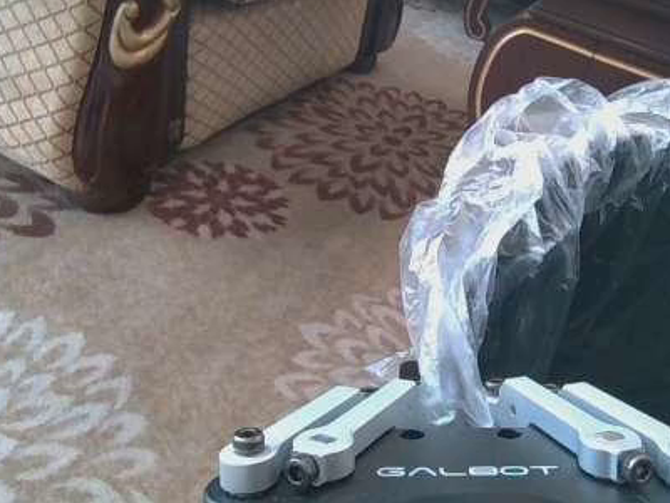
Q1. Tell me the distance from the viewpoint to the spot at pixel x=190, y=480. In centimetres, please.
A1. about 65.5 centimetres

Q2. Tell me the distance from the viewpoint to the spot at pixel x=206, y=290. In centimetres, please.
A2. about 87.3 centimetres

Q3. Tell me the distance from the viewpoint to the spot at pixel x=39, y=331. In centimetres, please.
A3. about 77.3 centimetres

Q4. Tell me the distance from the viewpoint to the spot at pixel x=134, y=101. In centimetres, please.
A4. about 87.1 centimetres

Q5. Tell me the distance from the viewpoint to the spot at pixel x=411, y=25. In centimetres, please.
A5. about 196.9 centimetres

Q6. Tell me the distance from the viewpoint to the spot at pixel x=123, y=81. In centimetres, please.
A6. about 83.9 centimetres

